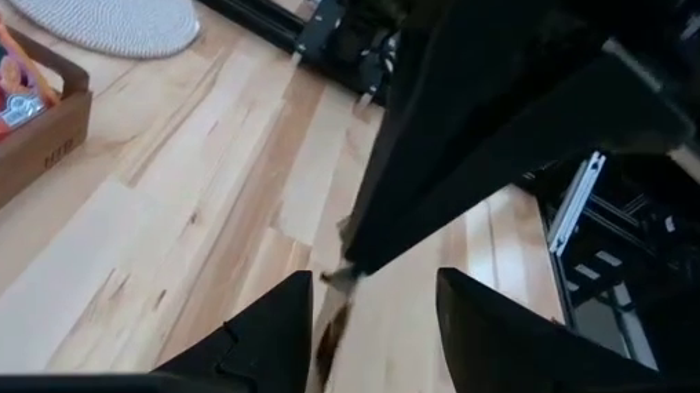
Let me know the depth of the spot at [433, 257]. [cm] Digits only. 47.9
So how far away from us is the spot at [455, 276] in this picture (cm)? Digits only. 10.1
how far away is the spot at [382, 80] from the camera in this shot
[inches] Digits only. 24.6
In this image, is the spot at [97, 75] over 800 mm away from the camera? No.
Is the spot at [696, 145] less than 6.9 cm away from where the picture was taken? No.
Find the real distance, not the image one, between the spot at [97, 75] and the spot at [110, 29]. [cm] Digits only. 7.0
